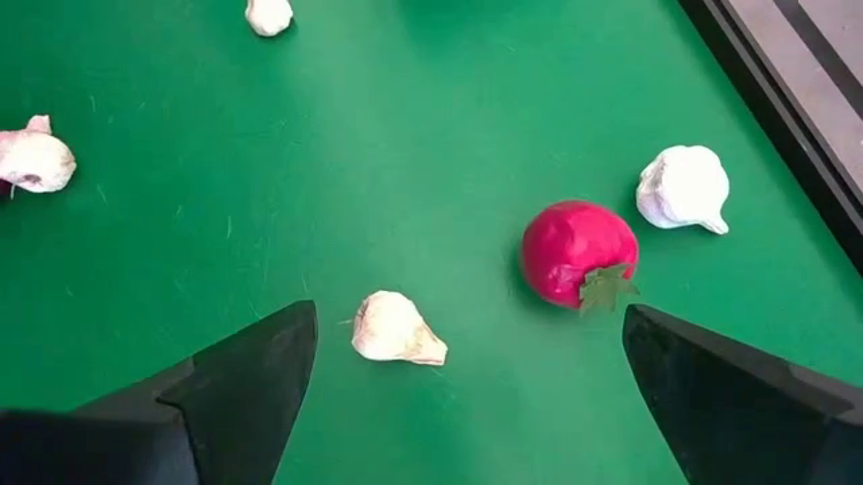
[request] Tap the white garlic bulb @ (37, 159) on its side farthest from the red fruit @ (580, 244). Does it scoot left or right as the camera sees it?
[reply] Right.
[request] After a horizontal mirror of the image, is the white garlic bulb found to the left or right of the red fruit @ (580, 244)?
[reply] Right.
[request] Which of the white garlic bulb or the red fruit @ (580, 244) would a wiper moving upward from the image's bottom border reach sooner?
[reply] The red fruit.
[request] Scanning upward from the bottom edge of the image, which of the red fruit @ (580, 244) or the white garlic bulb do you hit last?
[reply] The white garlic bulb.
